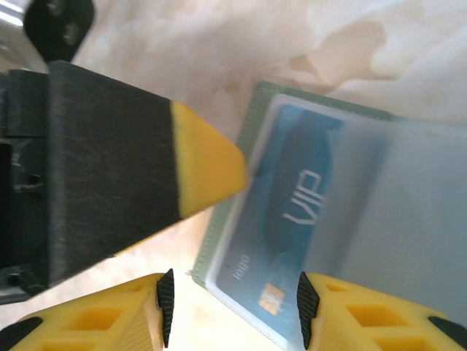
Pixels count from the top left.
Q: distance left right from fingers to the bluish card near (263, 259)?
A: Right: 1.2cm
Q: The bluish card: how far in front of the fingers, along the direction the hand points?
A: 2.3cm
